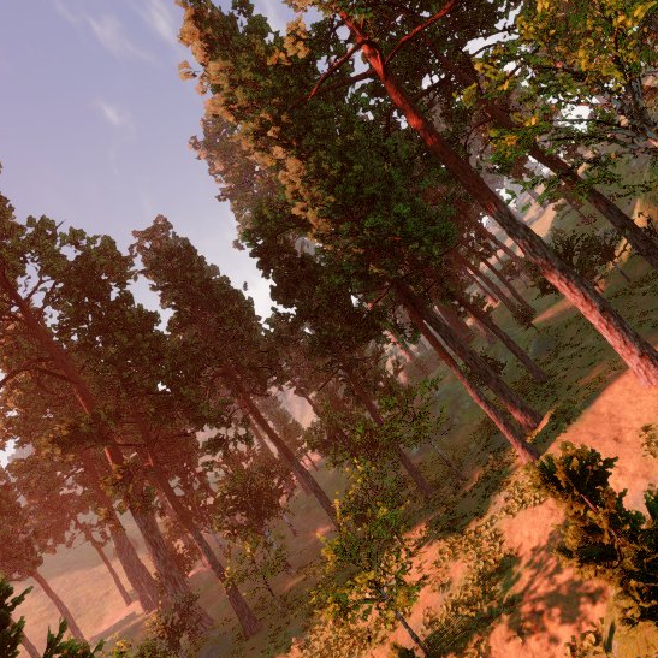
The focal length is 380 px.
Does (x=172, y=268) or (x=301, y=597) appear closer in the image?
(x=301, y=597)

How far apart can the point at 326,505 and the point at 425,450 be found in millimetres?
13119

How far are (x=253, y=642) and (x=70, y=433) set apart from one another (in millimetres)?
18309

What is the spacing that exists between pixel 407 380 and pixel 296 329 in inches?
1546

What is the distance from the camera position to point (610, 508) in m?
6.11

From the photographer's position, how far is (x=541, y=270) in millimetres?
17760

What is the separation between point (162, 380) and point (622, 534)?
2933 centimetres

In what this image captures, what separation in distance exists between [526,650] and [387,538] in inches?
563

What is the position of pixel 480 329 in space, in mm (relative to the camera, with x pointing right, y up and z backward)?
(17218, 91, -43426)

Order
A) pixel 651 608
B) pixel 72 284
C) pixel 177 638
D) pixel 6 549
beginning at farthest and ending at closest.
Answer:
1. pixel 6 549
2. pixel 72 284
3. pixel 177 638
4. pixel 651 608

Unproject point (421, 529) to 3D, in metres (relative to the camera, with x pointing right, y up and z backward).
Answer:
(5.48, -11.80, -23.03)

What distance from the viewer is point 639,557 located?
6.02 metres

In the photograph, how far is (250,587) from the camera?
111ft

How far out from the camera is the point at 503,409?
31.8 metres

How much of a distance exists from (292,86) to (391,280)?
13262mm

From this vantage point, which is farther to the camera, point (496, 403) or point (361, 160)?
point (496, 403)

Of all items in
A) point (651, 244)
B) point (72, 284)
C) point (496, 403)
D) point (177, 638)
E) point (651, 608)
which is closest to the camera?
point (651, 608)

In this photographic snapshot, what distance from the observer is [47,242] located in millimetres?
33106

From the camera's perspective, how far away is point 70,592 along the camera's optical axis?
63386 millimetres

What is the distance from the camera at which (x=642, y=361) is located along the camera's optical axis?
16.7 meters

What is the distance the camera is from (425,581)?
1779cm

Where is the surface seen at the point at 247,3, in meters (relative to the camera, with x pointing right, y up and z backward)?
(-5.65, 22.61, -26.02)

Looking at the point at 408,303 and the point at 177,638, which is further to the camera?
the point at 177,638
